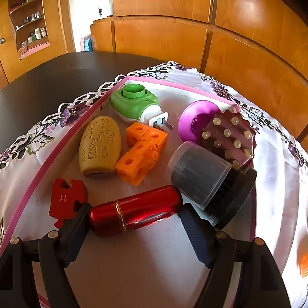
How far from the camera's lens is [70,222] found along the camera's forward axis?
74 mm

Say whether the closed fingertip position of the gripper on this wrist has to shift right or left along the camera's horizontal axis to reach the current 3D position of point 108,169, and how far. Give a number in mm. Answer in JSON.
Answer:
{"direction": "left", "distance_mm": 24}

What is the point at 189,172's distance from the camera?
0.331 feet

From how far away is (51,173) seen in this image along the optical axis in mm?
110

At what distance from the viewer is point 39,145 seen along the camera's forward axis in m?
0.151

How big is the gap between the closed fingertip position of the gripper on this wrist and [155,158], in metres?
0.045

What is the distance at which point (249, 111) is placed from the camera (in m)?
0.254

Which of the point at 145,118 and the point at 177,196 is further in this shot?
the point at 145,118

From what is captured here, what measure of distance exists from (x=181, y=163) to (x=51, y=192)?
0.121 m

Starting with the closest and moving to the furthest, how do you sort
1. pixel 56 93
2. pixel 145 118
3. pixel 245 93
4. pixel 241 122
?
pixel 241 122 < pixel 145 118 < pixel 56 93 < pixel 245 93

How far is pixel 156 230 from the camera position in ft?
0.349

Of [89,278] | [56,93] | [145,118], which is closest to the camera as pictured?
[89,278]

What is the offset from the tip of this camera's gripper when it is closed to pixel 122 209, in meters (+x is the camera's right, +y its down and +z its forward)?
(-0.007, -0.010, -0.035)

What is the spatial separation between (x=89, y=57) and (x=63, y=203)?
1.818 feet

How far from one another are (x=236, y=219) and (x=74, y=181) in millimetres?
152

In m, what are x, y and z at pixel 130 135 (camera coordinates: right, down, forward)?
(-0.023, -0.019, 0.144)

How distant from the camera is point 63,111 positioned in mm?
201

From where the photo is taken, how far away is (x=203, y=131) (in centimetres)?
13.9

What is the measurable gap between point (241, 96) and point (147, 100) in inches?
11.27

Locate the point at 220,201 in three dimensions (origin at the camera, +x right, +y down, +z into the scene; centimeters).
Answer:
(4.6, 3.1, 8.8)

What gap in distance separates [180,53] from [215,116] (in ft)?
1.231

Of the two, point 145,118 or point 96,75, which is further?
point 96,75

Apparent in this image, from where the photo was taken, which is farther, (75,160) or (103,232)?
(75,160)

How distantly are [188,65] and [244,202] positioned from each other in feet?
1.457

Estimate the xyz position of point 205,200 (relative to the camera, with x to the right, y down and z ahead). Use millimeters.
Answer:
(37, 31, 94)

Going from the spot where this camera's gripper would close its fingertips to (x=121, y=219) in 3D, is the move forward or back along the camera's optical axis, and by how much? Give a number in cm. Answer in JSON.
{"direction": "back", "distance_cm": 3.8}

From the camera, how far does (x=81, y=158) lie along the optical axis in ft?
0.385
